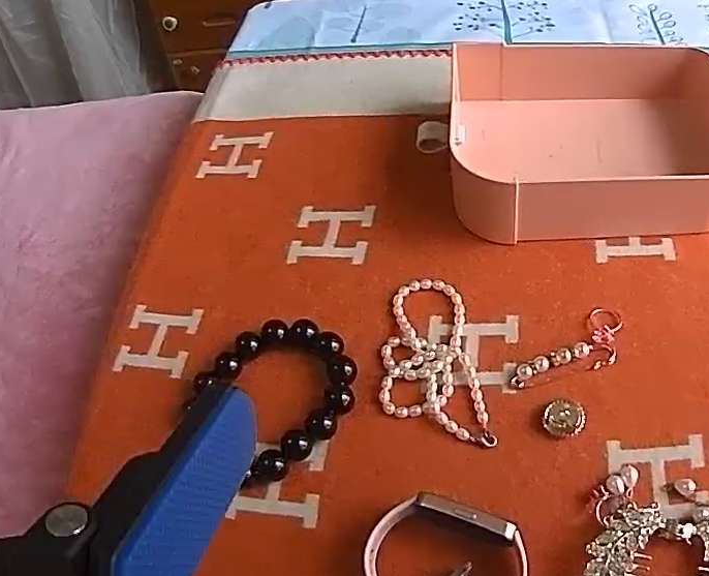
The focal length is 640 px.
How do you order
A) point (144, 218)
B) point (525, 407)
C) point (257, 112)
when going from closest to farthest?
point (525, 407), point (257, 112), point (144, 218)

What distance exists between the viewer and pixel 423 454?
284mm

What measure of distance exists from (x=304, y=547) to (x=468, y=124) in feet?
0.922

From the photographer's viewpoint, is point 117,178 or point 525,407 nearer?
point 525,407

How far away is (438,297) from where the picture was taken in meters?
0.334

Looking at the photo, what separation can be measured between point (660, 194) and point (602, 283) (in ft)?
0.188

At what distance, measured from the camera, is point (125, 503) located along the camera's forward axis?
8.9 cm

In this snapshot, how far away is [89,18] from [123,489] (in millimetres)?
1371

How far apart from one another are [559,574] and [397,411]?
106mm

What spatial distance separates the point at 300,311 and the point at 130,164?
0.392 metres

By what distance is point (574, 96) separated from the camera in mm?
403

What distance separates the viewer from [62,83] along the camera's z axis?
130.1 cm

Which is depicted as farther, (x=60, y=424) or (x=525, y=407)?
(x=60, y=424)

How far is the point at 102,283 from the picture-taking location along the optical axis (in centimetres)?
55.4

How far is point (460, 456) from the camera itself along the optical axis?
0.281m

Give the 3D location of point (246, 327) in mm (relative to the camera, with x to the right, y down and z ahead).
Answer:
(-59, 22, 344)

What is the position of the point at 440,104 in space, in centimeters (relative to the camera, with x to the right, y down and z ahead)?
(5.9, -12.7, 42.8)

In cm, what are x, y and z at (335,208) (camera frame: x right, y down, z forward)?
(-1.2, -4.8, 38.5)

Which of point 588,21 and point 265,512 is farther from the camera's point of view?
point 588,21

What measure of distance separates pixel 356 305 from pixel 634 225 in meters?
0.159

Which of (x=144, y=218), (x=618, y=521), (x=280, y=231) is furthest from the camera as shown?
(x=144, y=218)

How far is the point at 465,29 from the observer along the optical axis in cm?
48.5

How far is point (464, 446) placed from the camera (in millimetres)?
283
